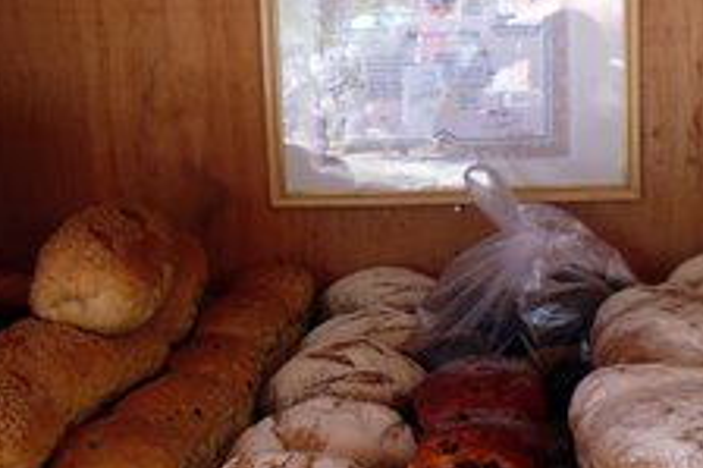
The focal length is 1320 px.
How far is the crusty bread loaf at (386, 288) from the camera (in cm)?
197.4
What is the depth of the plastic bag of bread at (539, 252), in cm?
178.7
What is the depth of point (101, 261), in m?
1.547
